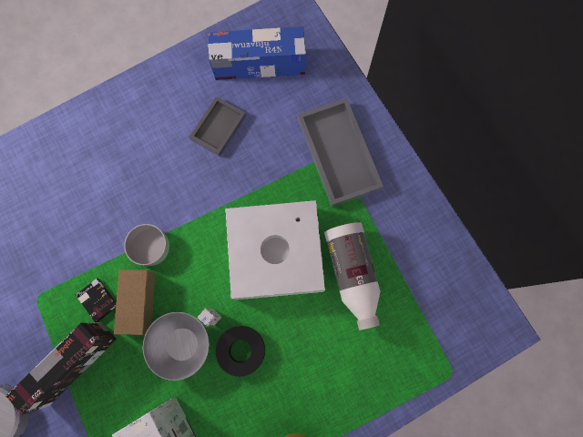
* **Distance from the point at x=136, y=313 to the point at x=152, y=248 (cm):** 10.5
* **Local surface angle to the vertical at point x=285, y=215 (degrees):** 90
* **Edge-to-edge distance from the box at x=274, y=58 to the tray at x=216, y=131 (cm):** 3.5
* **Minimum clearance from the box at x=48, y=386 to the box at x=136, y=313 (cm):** 1.2
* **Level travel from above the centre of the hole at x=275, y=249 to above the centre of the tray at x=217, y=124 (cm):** 22.6
